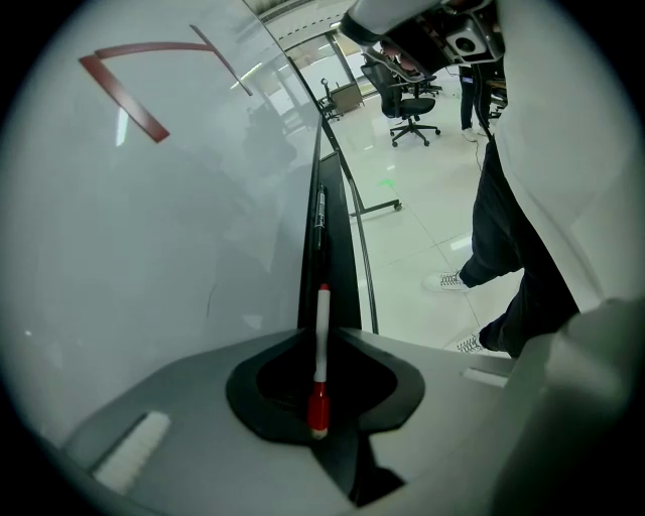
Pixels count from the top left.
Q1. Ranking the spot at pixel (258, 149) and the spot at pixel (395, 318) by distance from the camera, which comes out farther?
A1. the spot at pixel (395, 318)

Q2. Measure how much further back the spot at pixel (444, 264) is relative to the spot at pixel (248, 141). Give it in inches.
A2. around 26.9 inches

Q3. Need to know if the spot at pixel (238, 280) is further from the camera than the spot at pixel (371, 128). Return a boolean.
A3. false

